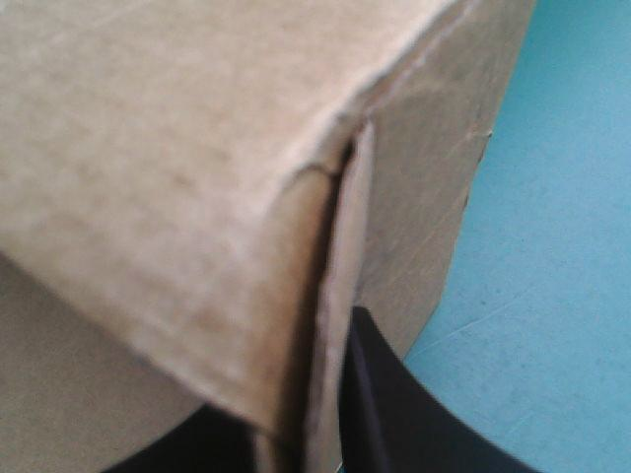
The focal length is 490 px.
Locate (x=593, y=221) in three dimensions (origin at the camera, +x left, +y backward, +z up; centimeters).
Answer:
(-13.9, -24.5, -0.4)

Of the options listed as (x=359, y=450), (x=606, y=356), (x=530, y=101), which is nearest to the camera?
(x=359, y=450)

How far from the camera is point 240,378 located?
0.08 metres

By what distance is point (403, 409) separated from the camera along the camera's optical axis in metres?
0.08

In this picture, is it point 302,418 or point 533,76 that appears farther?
point 533,76

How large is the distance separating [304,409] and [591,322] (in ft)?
0.62

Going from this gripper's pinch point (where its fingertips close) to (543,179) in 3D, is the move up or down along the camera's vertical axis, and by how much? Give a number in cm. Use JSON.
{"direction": "up", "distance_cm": 5.0}

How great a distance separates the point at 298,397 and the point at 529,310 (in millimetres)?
178

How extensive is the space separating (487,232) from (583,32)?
0.15 metres

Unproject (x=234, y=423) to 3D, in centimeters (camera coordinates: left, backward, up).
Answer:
(1.2, -7.1, -3.0)

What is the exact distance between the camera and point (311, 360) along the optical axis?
0.08 m

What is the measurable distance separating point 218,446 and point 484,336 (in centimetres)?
18.6

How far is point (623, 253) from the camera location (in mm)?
235

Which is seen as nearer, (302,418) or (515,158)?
(302,418)

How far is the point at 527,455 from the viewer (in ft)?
0.66

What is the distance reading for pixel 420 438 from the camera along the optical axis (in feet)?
0.22

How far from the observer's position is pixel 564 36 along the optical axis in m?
0.30

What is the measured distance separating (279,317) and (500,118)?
0.24 metres

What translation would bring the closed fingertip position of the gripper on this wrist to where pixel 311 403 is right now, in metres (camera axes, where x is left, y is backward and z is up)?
(0.002, 0.038, 0.000)

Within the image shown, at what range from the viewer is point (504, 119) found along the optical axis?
279 mm

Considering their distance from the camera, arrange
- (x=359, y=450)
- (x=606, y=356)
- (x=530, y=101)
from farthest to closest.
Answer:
(x=530, y=101), (x=606, y=356), (x=359, y=450)

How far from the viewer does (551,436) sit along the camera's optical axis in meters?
0.20

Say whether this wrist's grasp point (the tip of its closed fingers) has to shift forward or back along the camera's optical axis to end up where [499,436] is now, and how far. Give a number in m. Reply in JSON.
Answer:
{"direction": "forward", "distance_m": 0.083}

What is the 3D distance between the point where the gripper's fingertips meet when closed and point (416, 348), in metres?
0.12

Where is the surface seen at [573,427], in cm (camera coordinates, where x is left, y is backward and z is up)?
(-10.7, -20.3, -8.8)
